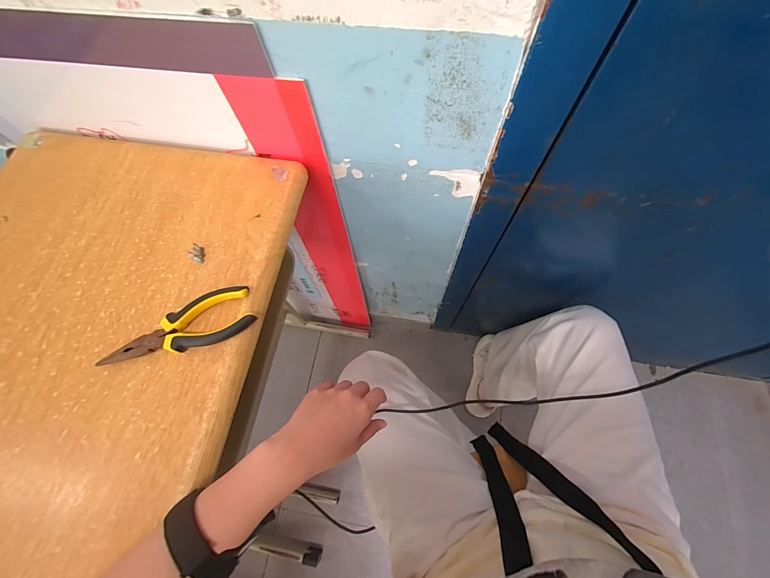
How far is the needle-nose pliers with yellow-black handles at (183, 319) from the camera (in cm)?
33.5
